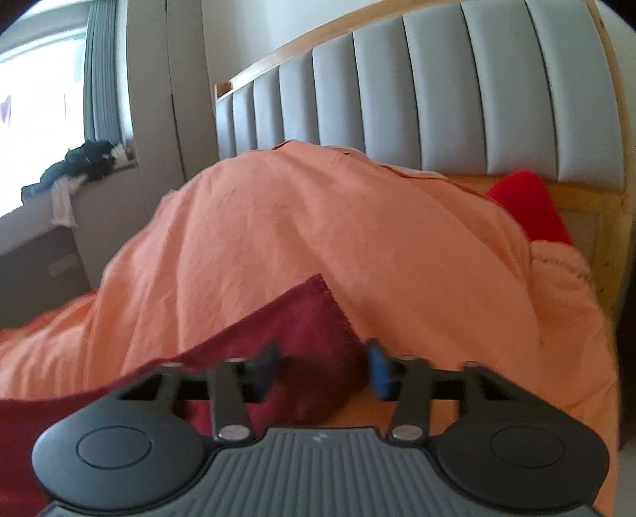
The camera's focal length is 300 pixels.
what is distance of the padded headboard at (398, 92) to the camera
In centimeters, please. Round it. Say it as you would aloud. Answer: sixty centimetres
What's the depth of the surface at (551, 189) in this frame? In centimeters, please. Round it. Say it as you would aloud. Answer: forty-five centimetres
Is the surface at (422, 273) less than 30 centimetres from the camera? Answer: yes
